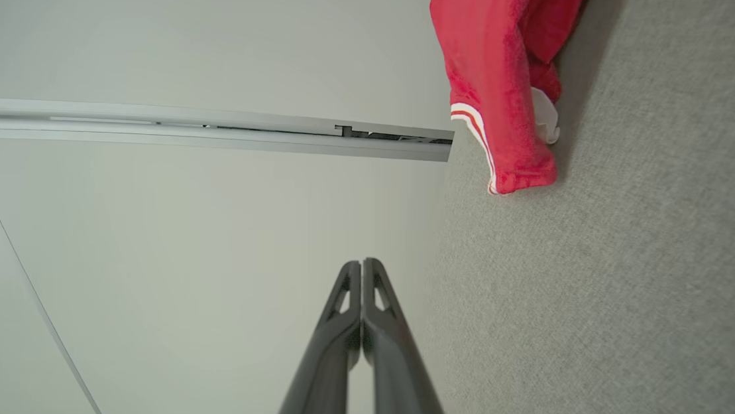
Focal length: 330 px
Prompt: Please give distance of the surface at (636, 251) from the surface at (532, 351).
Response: Around 10.4cm, point to point.

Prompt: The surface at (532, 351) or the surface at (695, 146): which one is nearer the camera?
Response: Going with the surface at (695, 146).

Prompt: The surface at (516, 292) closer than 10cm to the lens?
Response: no

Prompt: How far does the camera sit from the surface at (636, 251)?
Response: Close to 15.6cm.

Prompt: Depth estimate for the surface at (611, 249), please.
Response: About 17.1cm from the camera.

